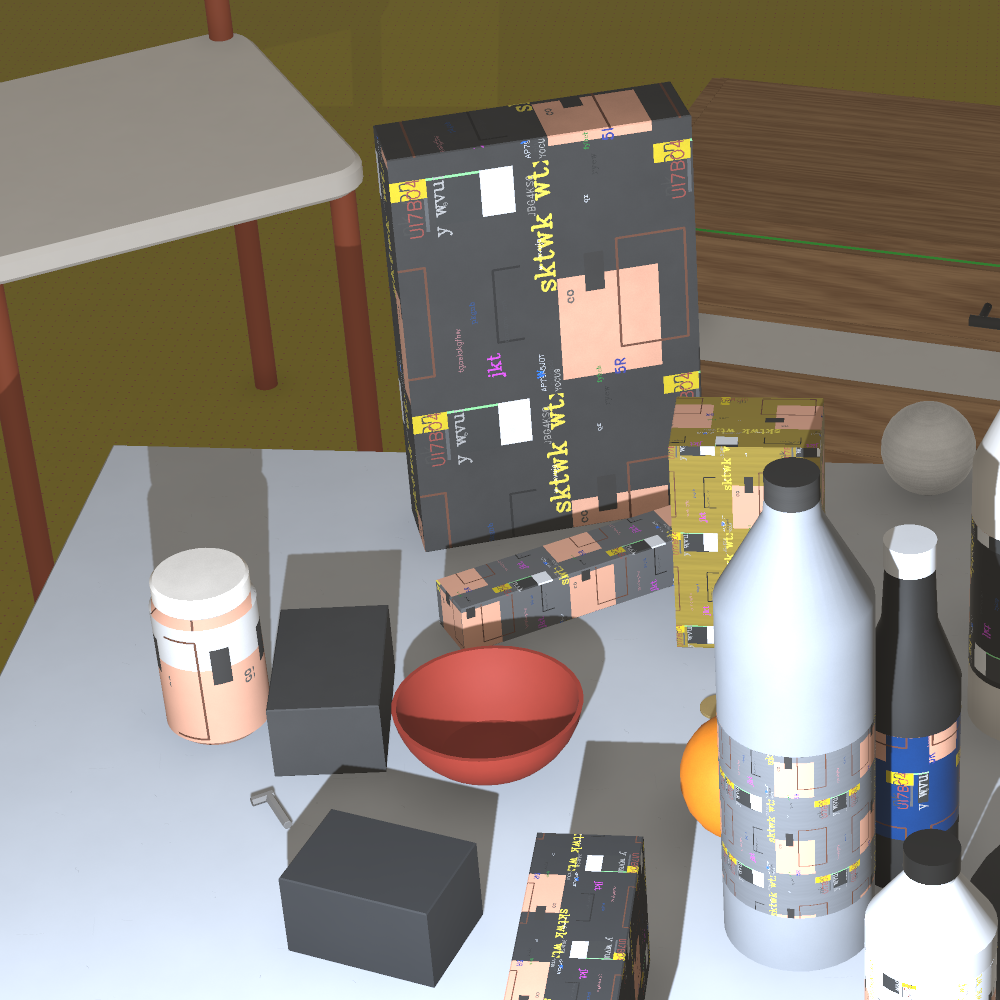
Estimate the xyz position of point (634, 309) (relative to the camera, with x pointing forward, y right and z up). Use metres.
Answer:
(1.999, 0.092, 0.130)

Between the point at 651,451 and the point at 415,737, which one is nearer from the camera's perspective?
the point at 415,737

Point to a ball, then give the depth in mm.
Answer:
(928, 448), 2045 mm

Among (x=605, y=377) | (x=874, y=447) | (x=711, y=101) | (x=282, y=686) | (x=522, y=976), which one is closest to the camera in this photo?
(x=522, y=976)

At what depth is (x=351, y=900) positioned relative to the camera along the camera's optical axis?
5.509 ft

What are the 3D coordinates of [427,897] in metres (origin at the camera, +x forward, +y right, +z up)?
(1.672, -0.041, -0.226)

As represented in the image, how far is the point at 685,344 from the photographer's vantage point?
2.02 meters

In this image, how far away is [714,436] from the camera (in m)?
1.88

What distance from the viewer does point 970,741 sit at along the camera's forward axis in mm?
1848

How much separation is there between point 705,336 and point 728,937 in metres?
1.37

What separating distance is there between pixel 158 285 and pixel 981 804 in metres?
2.20

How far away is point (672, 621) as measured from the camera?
6.494 ft

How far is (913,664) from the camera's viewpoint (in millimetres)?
1651

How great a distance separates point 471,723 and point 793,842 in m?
0.32

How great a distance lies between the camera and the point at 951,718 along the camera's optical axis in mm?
1673

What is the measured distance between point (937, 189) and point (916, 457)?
851 millimetres

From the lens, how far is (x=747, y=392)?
280.9 centimetres

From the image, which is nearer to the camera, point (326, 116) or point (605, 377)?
point (605, 377)
